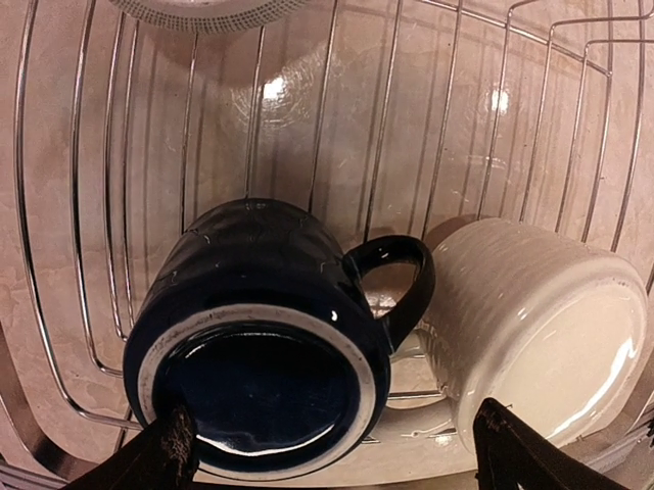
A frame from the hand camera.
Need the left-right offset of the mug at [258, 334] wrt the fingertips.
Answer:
left 1.8 cm
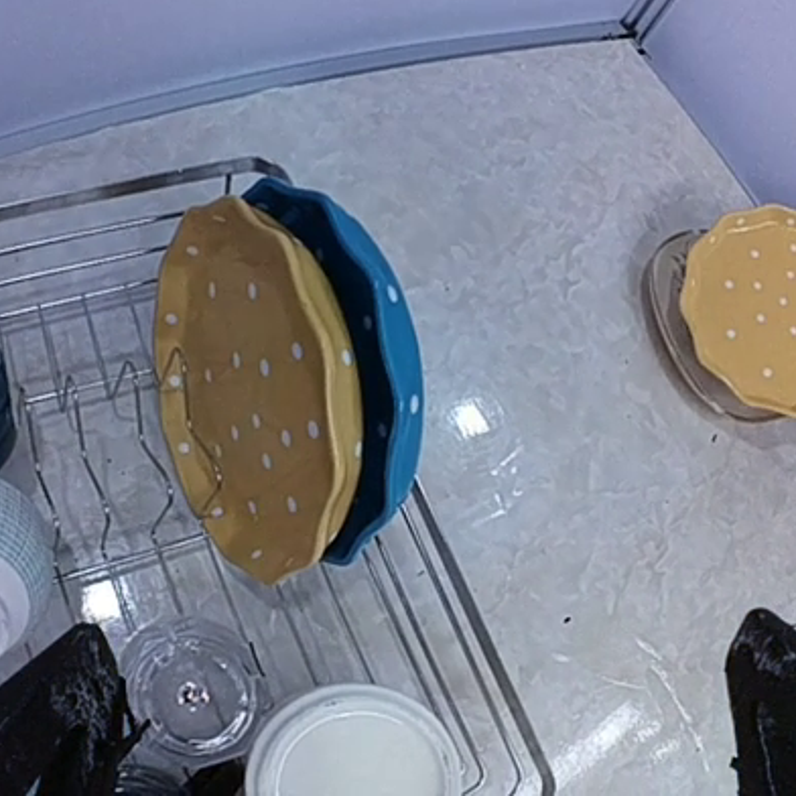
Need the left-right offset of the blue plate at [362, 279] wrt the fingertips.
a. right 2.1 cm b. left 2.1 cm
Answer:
b.
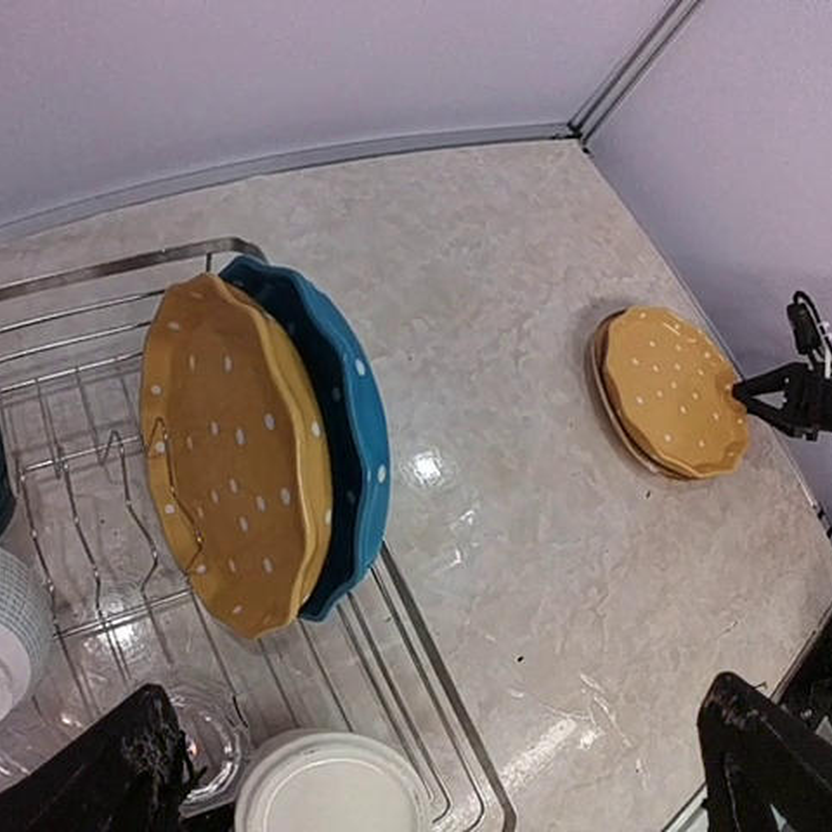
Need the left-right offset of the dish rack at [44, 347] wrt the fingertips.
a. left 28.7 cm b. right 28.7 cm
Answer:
a.
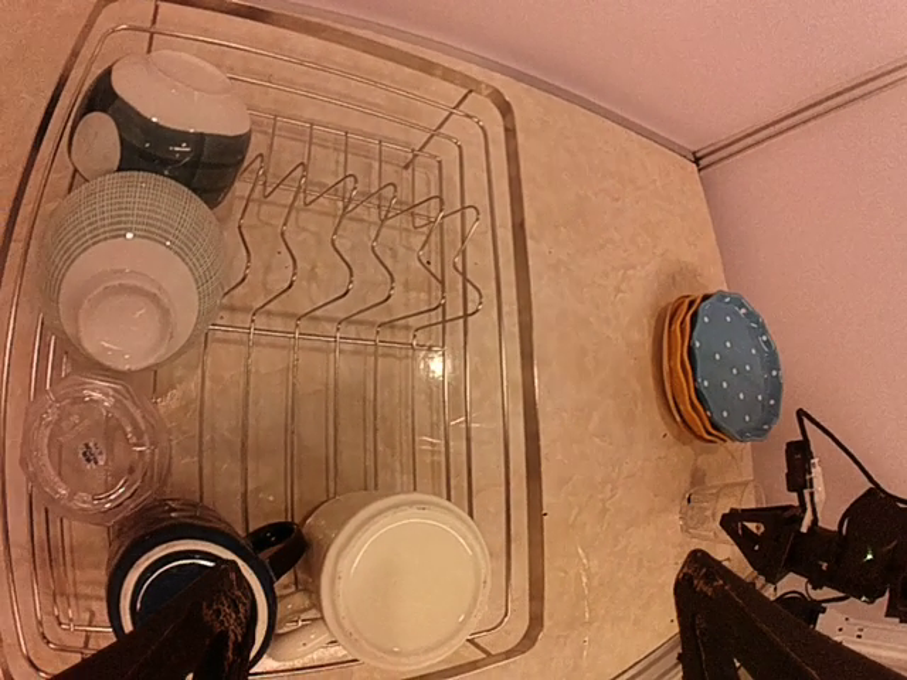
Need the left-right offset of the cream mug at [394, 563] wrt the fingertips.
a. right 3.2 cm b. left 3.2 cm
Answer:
b.
